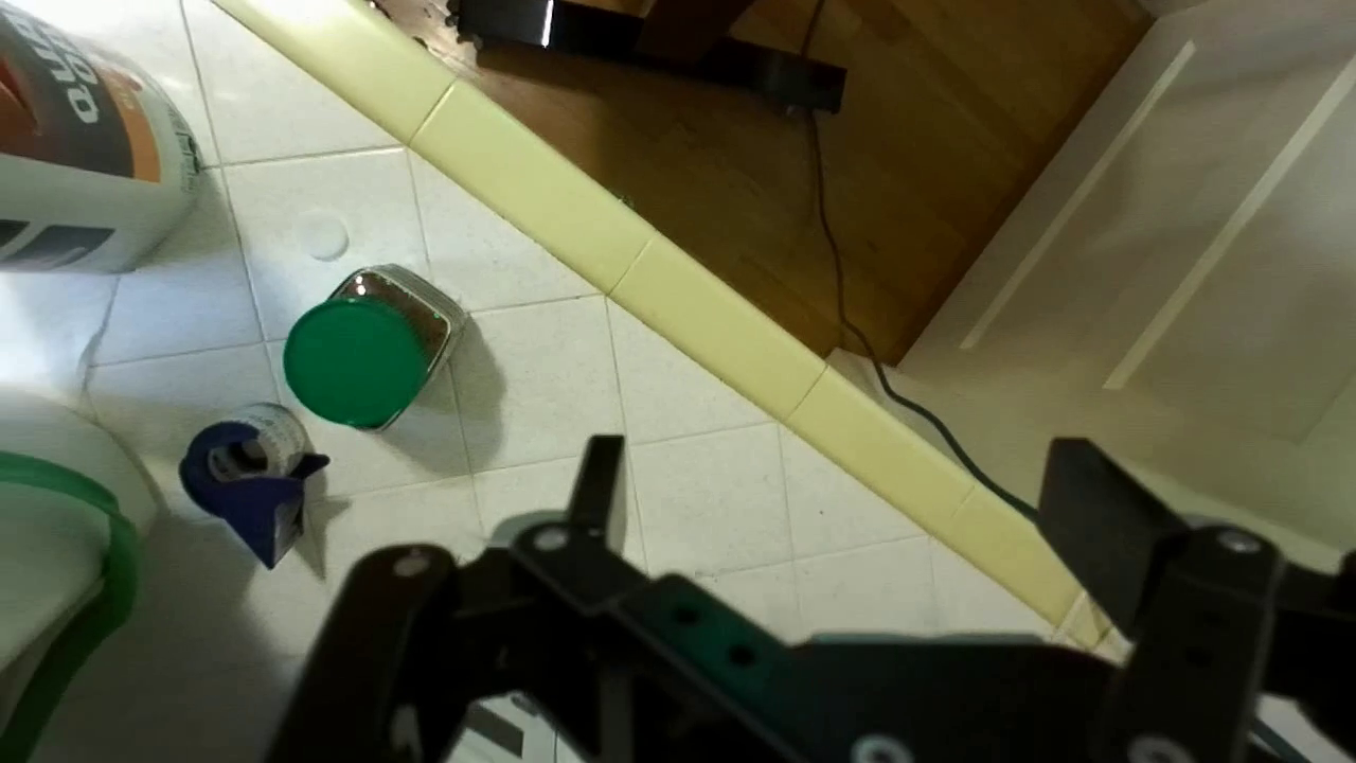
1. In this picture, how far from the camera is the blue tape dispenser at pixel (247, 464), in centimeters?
49.7
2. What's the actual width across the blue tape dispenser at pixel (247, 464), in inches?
3.1
